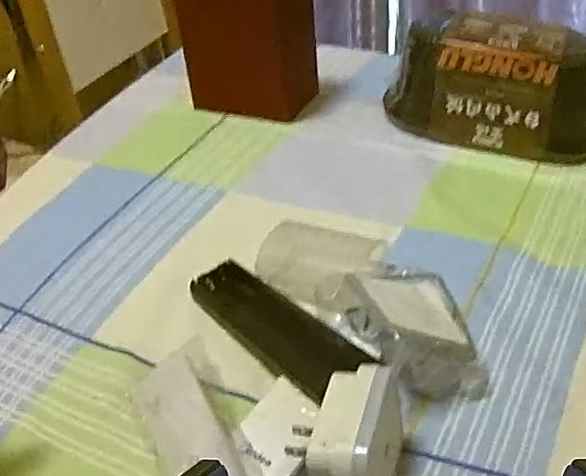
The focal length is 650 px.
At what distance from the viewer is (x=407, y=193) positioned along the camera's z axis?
0.496 metres

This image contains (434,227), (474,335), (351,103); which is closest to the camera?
(474,335)

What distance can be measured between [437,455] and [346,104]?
1.240 feet

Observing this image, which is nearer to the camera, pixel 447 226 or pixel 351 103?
pixel 447 226

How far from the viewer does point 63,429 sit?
354 millimetres

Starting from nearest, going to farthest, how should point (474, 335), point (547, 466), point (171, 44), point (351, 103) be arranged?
point (547, 466) < point (474, 335) < point (351, 103) < point (171, 44)

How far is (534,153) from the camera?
0.513 m

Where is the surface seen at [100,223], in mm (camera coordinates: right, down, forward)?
(-152, -14, 507)

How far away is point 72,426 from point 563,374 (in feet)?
0.931

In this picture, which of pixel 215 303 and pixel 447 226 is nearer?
pixel 215 303

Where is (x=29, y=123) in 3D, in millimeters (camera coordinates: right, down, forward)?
(-512, -228, 1201)

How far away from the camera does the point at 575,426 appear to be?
1.044 ft

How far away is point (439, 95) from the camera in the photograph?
534 millimetres

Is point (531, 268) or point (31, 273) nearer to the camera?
point (531, 268)

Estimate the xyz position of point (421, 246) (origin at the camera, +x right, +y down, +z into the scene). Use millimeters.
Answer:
(88, 5, 447)

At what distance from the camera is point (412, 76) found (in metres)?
0.549

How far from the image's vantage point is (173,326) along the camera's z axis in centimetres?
41.2

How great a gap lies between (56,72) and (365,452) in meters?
1.072

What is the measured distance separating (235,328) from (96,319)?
102mm

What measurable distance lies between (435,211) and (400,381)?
0.574 feet

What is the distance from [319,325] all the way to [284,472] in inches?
3.56

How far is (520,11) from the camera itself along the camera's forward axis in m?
1.411

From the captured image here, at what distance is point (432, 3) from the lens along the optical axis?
4.908ft
